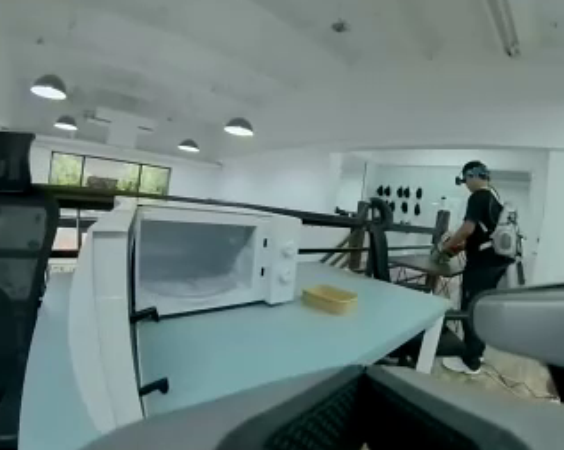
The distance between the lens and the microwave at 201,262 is 0.907m.
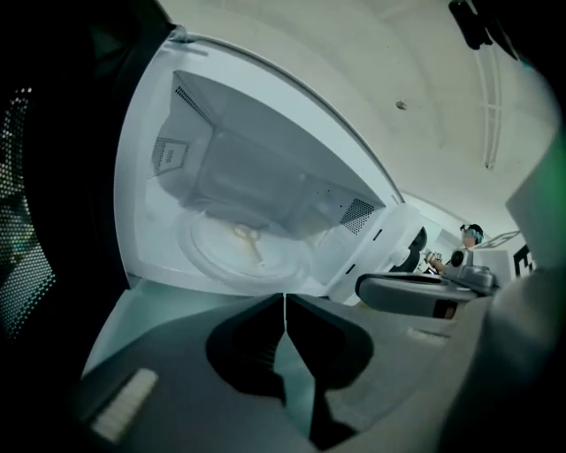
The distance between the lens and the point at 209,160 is 0.285m.
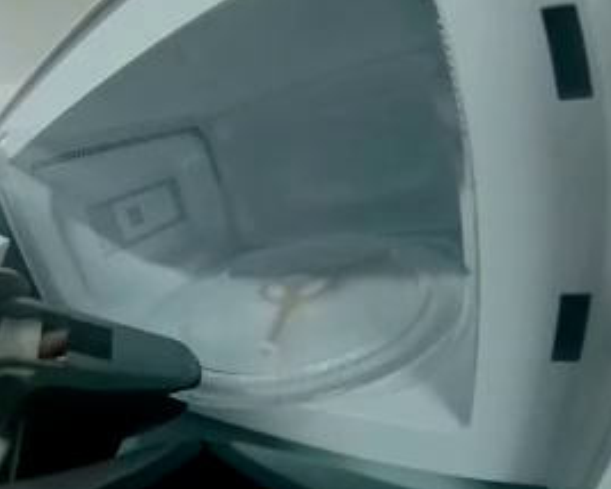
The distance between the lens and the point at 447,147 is 0.335m.
